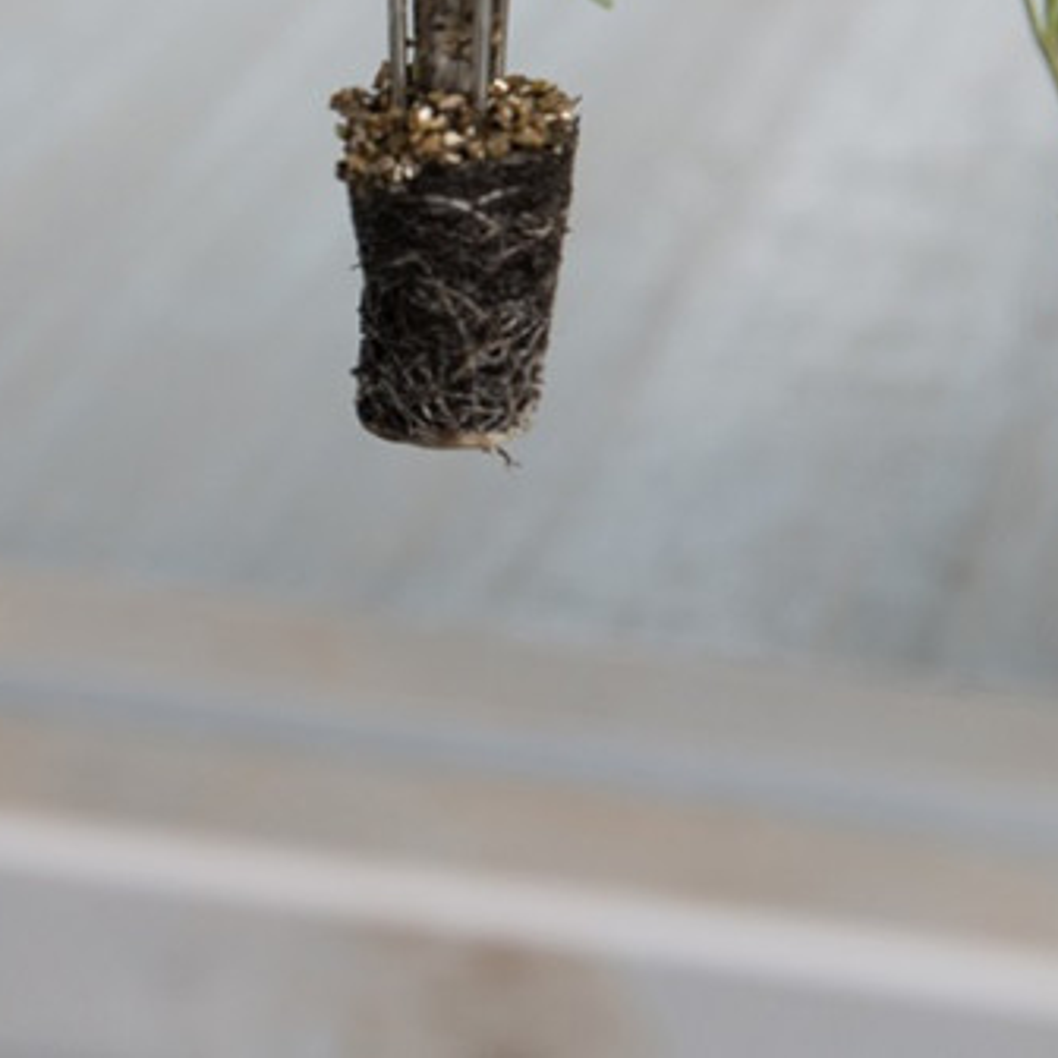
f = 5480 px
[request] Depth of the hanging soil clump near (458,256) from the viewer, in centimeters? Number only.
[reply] 72.4
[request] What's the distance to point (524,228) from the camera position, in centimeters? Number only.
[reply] 72.7
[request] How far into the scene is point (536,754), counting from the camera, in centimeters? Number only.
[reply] 71.1
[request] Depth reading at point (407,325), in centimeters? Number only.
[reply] 73.1
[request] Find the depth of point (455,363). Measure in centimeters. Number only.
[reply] 73.2
